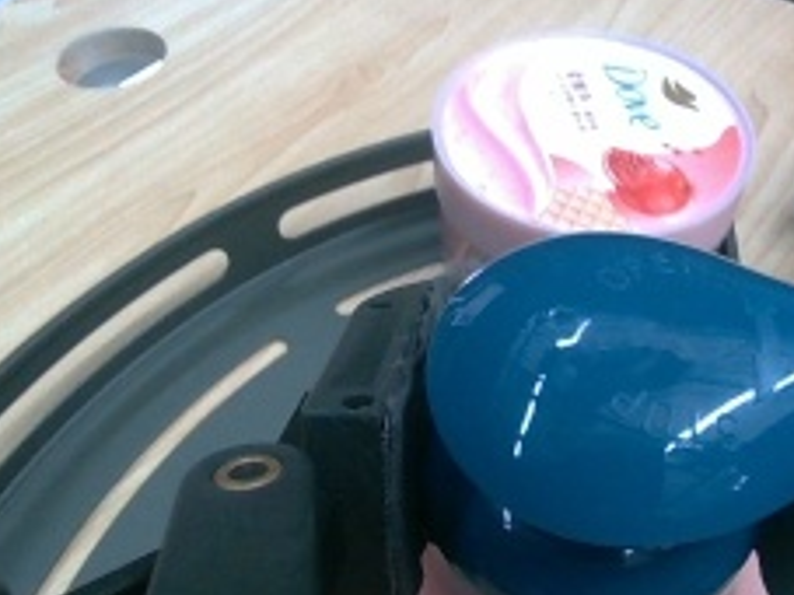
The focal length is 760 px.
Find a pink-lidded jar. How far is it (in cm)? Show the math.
Position in the image: (592, 131)
Endpoints: (439, 154), (753, 131)
Span in the image = sqrt((753 - 439)^2 + (154 - 131)^2) = 315 px
Physical span ≈ 9.4 cm
Depth = focal length * physical span / span in the image = 760 * 9.4 / 315 = 22.7 cm
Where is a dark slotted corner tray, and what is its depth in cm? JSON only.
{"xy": [292, 278], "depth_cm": 27.7}
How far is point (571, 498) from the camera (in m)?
0.074
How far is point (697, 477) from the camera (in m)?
0.073
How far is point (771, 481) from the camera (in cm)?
7.5
